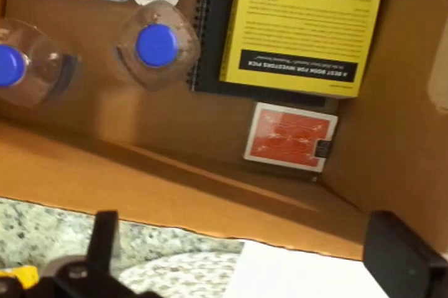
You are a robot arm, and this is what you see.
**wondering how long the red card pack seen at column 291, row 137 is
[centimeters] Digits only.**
9.4

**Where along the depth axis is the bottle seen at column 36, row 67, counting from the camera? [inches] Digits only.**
14.2

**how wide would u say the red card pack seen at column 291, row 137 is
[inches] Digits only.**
2.6

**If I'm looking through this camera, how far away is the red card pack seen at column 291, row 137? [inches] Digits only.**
20.2

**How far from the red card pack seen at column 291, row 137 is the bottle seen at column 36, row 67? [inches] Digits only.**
11.5

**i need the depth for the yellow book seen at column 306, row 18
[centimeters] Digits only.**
45.7

